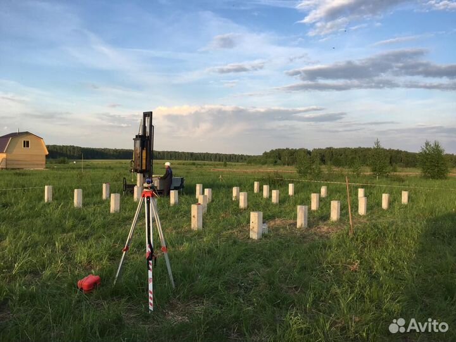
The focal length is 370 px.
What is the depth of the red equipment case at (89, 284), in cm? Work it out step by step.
Opposite edges: (78, 289), (100, 276)
Physical span ≈ 28.7 cm
Span in the image = sqrt((100 - 78)^2 + (289 - 276)^2) = 26 px
Depth = focal length * physical span / span in the image = 370 * 28.7 / 26 = 408.4 cm
